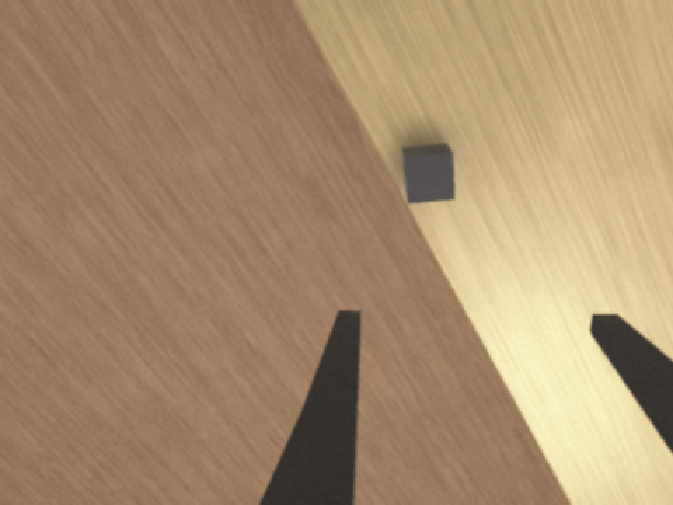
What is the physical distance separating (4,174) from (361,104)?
0.919 metres

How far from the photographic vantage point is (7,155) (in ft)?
3.112

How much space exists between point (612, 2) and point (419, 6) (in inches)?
3.63

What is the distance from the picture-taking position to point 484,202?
0.921 ft

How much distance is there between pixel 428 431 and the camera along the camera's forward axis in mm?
1124

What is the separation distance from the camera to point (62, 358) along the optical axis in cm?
110.7

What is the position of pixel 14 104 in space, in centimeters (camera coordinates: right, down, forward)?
(-53.7, -24.8, 91.4)

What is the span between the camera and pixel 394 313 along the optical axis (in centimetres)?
101.8

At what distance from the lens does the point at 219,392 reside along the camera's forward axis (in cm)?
111.7

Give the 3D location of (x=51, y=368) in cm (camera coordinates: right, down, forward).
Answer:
(-58.6, 23.9, 111.8)

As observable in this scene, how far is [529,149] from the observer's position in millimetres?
268

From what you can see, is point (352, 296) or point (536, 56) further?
point (352, 296)

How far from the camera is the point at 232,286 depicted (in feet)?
3.343

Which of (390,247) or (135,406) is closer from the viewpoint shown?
(390,247)

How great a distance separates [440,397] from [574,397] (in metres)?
0.795

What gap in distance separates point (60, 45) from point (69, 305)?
1.577 ft

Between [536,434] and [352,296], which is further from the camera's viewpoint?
[352,296]

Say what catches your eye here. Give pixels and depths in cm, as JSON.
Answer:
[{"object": "block", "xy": [428, 173], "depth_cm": 25.3}]
